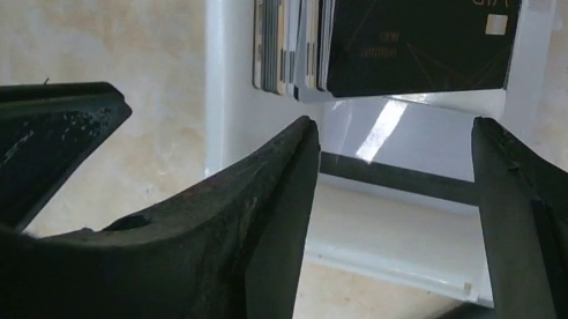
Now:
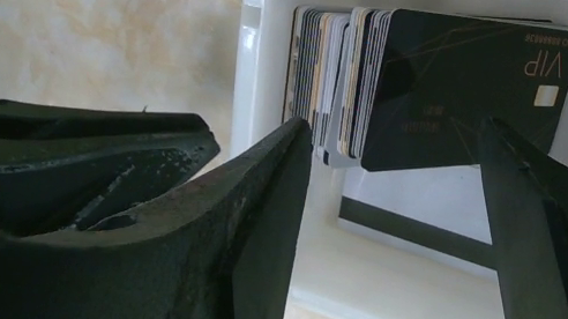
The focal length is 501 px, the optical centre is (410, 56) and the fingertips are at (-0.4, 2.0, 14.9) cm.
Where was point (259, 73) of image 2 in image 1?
[226, 18]
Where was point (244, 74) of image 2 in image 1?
[212, 22]
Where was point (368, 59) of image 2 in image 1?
out of view
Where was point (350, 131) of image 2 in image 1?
[316, 65]
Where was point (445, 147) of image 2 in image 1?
[404, 72]
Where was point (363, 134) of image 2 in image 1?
[327, 64]
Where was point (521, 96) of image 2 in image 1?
[471, 24]
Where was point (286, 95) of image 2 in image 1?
[255, 39]
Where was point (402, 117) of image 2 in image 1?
[360, 43]
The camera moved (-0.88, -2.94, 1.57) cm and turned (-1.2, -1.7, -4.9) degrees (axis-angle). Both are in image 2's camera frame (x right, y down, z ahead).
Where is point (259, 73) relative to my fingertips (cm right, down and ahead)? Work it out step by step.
Match in image 1: (226, 18)
Lens distortion: small
Corrected for the turn = (226, 18) rotated by (1.2, 1.7, 4.9) degrees = (247, -7)
Shift in y = -7 − 73 = -80 px
Pixels from centre = -7 − 56 = -63 px
Depth = (focal length × move down − pixels from centre × move ahead) ÷ shift = (501 × (-2.94) − (-63) × 1.57) ÷ (-80) = (-1472.94 − (-98.91)) ÷ (-80) = -1374.03 ÷ (-80) = 17.2 cm
Right of the camera = (x − centre x) × depth ÷ focal length = (259 − 410) × 17.2 ÷ 501 = -5.2 cm
Down from the camera = (y − centre y) × depth ÷ focal length = (73 − 56) × 17.2 ÷ 501 = 0.6 cm
From the fingertips = (right, down, depth) − fingertips = (-5.2, 0.6, 17.2) − (-0.4, 2.0, 14.9) = (-4.8, -1.4, 2.3) cm
Would closing now pinch that exact spot? no
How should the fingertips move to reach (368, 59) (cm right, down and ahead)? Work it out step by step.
Match in image 1: out of view, so can't triangulate
Depth ≈ 15.9 cm
Right of the camera = (x − centre x) × depth ÷ focal length = (368 − 410) × 15.9 ÷ 501 = -1.3 cm
Down from the camera = (y − centre y) × depth ÷ focal length = (59 − 56) × 15.9 ÷ 501 = 0.1 cm
From the fingertips = (right, down, depth) − fingertips = (-1.3, 0.1, 15.9) − (-0.4, 2.0, 14.9) = (-0.9, -1.9, 1.0) cm
Would closing now pinch that exact spot? no
